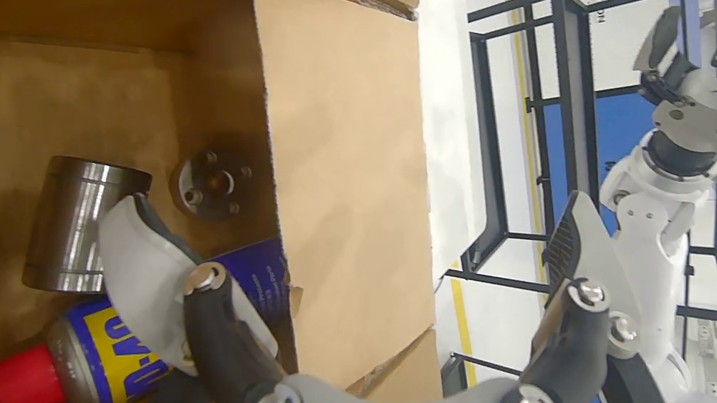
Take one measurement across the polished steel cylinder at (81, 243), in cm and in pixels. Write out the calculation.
Real span ≈ 7.2 cm
Opposite edges: (69, 293), (102, 162)
Span in pixels = sqrt((102 - 69)^2 + (293 - 162)^2) = 135 px
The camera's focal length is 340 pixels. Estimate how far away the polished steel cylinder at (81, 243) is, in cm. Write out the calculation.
Distance from the camera = focal length * real span / span in pixels = 340 * 7.2 / 135 = 18.1 cm
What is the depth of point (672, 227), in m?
0.385
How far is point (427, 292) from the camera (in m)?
0.260
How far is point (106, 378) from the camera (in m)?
0.171
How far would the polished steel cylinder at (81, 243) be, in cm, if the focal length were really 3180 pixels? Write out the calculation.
Distance from the camera = focal length * real span / span in pixels = 3180 * 7.2 / 135 = 169.6 cm
